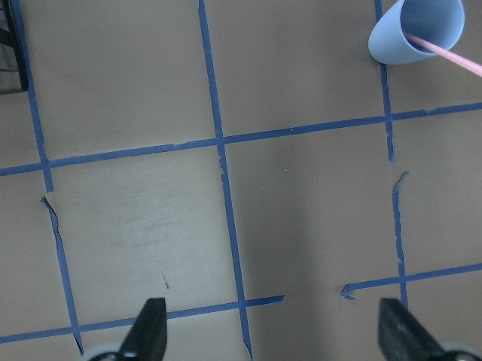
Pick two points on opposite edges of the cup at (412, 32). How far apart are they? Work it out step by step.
Real size ≈ 10.5 cm
Opposite edges: (371, 32), (462, 32)
Apparent size = 462 - 371 = 91 px
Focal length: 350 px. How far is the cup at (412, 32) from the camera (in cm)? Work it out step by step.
Distance = focal length * real size / apparent size = 350 * 10.5 / 91 = 40.4 cm
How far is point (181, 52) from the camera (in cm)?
47.5
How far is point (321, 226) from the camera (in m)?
0.509
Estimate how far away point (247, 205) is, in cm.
50.0
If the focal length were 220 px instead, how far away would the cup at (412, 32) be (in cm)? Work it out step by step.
Distance = focal length * real size / apparent size = 220 * 10.5 / 91 = 25.4 cm
